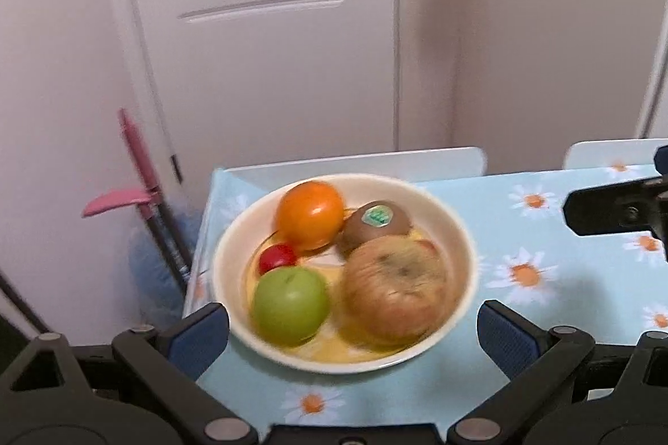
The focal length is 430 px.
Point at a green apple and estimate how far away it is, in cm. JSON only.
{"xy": [290, 301], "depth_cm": 26.4}
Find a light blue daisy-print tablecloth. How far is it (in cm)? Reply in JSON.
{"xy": [523, 273], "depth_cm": 34.1}
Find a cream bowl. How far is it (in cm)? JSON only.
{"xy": [461, 238], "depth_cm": 32.9}
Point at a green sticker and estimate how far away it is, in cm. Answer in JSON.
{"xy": [378, 221], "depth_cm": 33.1}
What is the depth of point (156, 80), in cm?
117.0
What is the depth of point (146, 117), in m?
1.23
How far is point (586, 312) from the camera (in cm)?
30.3
